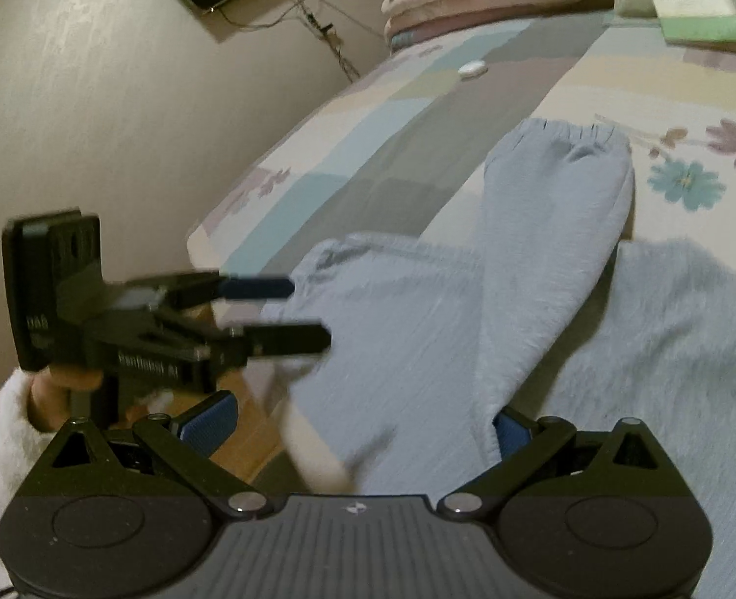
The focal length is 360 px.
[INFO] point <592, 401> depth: 6.4 in.
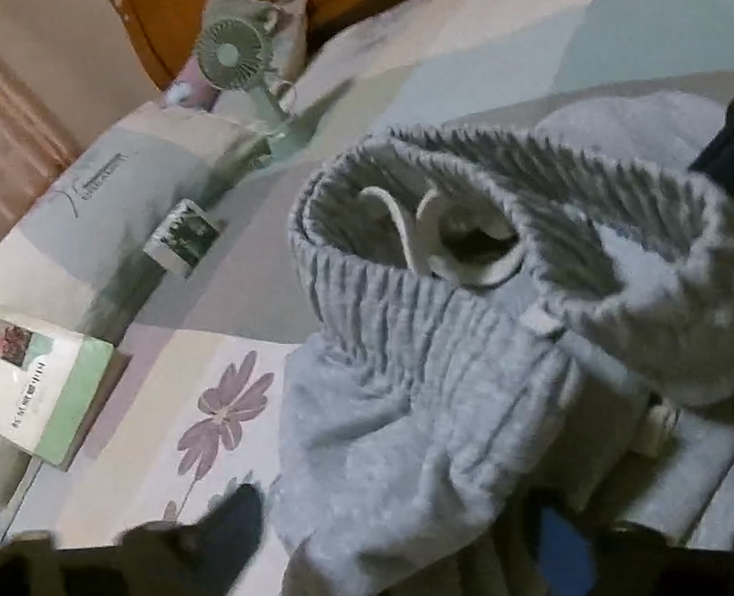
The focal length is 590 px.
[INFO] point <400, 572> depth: 4.7 in.
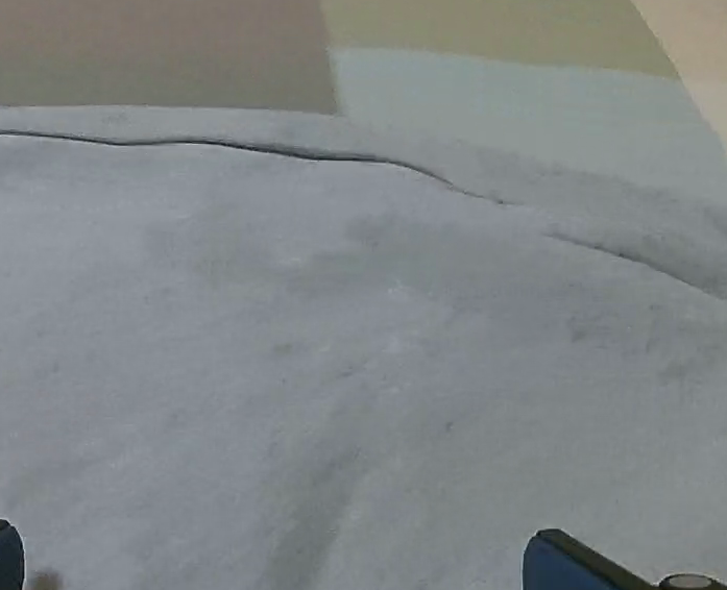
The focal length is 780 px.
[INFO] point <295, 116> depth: 10.5 in.
